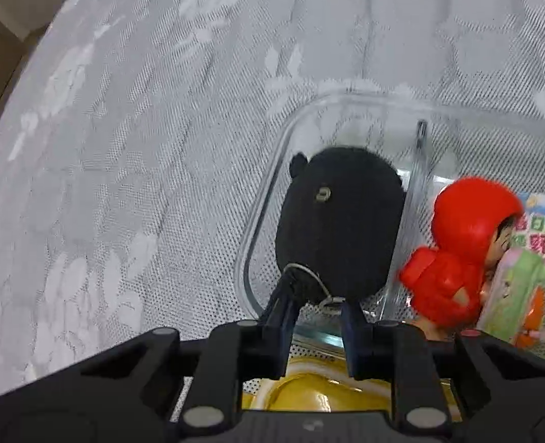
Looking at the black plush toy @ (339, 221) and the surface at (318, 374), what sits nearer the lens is the black plush toy @ (339, 221).
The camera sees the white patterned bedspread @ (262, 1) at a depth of 14 inches.
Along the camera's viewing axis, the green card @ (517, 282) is 6 inches out.
